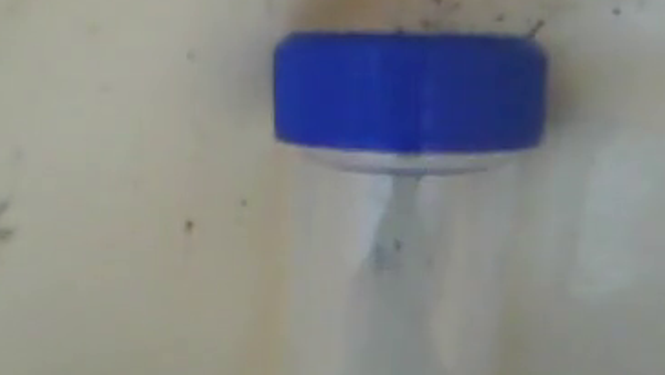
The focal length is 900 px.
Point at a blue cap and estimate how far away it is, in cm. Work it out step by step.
Position in the image: (351, 92)
Endpoints: (274, 94), (543, 94)
Span in the image = 543 − 274 = 269 px
Physical span ≈ 3.0 cm
Depth = focal length × physical span ÷ span in the image = 900 × 3.0 ÷ 269 = 10.0 cm
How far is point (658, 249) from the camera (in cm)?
11.3
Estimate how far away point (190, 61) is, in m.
0.111
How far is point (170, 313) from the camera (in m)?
0.121
